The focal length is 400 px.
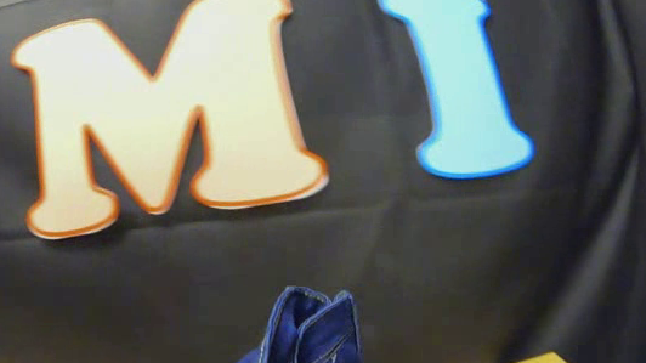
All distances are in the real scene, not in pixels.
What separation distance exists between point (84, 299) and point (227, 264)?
0.192 meters

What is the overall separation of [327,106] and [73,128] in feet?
0.991

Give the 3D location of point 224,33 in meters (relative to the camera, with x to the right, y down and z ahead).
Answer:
(-0.109, -0.205, 0.428)

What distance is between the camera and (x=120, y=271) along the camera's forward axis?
1.307 feet

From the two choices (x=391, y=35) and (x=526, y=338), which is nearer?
(x=391, y=35)

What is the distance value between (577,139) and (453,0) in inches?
12.11

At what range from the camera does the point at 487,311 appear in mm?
518

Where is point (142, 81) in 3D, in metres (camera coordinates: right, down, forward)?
(-0.203, -0.139, 0.407)

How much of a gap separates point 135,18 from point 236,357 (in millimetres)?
501

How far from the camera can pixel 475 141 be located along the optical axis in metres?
0.487

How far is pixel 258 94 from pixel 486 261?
1.278 feet

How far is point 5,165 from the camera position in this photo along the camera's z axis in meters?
0.367

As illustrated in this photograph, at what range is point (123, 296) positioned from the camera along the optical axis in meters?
0.398

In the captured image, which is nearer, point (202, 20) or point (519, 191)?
point (202, 20)

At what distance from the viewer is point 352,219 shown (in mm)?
455

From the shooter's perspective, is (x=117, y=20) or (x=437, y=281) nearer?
(x=117, y=20)

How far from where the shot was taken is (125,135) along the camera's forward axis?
40.2 cm

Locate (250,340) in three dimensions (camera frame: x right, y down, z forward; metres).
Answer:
(-0.083, 0.220, 0.433)

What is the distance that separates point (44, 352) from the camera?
38.7 centimetres

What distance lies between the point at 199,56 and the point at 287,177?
193mm

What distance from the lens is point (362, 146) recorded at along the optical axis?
0.457 meters
